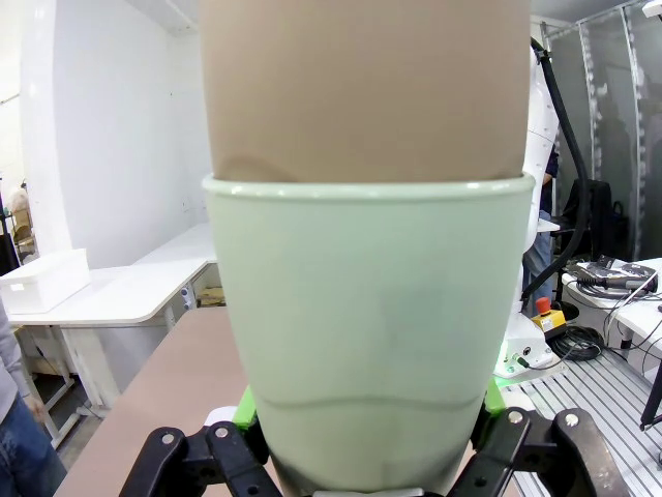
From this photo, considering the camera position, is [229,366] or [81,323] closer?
[229,366]

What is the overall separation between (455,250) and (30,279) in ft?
4.67

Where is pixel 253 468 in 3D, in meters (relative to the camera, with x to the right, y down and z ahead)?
(-0.020, 0.053, 0.082)

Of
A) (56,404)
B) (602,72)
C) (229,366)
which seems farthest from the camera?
(602,72)

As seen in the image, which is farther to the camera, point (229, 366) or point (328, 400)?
point (229, 366)

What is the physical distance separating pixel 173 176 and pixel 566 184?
3.93 meters

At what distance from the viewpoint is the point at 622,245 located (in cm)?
257.9

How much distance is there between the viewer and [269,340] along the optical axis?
0.08 m

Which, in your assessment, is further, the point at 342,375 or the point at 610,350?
the point at 610,350

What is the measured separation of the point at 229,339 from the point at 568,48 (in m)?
4.09

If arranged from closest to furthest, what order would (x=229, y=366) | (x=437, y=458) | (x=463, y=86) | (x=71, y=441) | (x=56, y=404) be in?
(x=463, y=86) → (x=437, y=458) → (x=229, y=366) → (x=71, y=441) → (x=56, y=404)

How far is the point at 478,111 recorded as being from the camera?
2.34 inches

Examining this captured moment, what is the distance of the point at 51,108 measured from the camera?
4.553 feet

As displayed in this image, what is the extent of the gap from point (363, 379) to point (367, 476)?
1.33 inches

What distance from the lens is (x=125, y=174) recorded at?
2183 millimetres

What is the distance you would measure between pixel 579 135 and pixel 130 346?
4.21 m

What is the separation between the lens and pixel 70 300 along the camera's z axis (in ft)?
3.70

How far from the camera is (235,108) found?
0.210ft

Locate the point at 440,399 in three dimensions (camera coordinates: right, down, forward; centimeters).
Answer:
(2.4, 3.2, 7.8)

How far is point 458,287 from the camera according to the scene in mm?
67

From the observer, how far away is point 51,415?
69.31 inches

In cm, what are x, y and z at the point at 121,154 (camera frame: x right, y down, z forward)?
(-138.4, -67.1, 213.4)

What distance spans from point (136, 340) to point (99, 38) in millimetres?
1947
